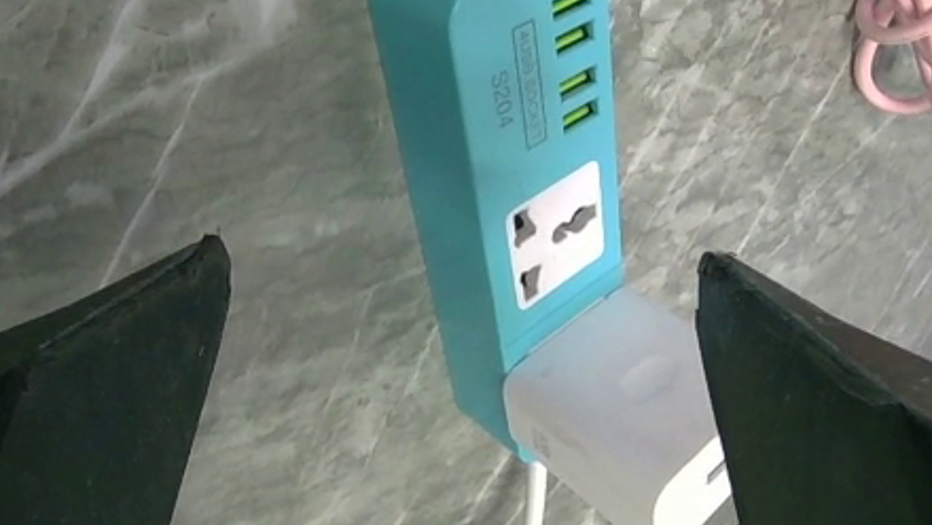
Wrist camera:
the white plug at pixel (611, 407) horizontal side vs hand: right
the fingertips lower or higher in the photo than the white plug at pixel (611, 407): higher
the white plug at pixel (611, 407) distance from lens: 8.4 in
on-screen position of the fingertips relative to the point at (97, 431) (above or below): above
